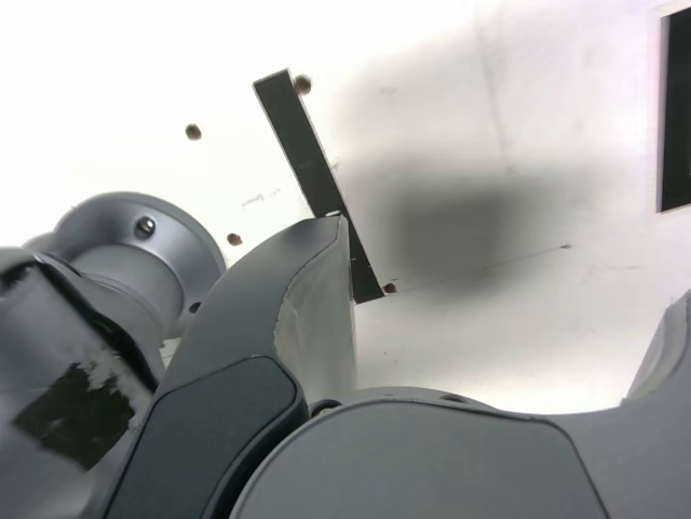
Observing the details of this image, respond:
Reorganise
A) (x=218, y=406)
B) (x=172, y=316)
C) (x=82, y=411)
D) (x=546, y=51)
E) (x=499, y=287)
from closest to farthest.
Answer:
(x=218, y=406)
(x=82, y=411)
(x=546, y=51)
(x=172, y=316)
(x=499, y=287)

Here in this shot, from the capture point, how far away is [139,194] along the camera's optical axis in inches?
9.53

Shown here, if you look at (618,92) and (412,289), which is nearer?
(618,92)

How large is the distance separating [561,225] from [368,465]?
23.8 centimetres

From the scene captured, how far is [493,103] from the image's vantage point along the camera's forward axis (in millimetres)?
213

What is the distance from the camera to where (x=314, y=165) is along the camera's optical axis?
233mm

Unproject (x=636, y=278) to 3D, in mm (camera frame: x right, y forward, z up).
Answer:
(189, 269, -12)

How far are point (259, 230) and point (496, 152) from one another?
0.142 meters

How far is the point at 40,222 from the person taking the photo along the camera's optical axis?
0.253 meters

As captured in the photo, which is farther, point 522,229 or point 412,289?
point 412,289

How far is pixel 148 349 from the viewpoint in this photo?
0.205 m

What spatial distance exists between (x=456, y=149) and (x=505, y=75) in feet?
0.139

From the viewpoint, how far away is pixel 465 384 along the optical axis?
1.067 feet

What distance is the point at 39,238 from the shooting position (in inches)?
10.07

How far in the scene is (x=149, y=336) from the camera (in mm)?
210

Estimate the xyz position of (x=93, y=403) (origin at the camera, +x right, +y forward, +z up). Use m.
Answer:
(-0.102, 0.171, -0.059)

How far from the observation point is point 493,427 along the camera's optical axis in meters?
0.056

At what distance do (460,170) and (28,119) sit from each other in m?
0.233

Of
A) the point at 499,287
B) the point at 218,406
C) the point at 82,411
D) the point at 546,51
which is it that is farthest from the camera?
the point at 499,287

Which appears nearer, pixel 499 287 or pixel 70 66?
pixel 70 66

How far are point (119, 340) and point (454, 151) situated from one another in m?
0.191

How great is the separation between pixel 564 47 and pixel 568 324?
18.0cm

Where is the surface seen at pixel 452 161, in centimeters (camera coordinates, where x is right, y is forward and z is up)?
(6.0, 23.0, 5.4)
